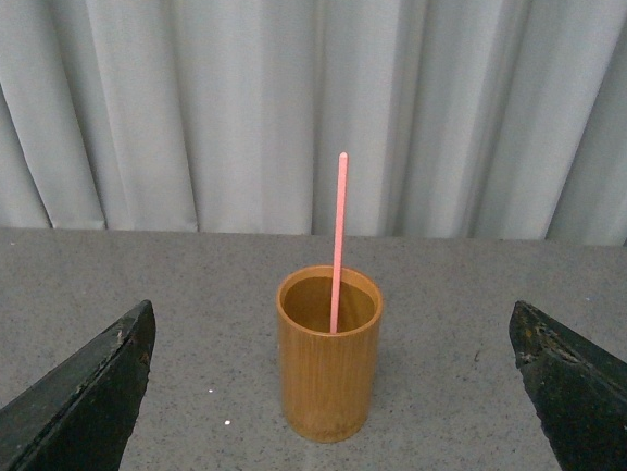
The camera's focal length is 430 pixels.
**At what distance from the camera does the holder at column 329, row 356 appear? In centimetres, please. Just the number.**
31.3

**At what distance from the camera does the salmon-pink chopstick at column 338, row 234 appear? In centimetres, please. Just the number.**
36.1

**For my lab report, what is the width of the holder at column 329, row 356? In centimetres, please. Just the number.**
7.5

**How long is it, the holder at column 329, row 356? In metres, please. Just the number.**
0.148

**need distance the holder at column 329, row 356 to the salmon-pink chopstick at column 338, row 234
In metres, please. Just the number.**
0.099

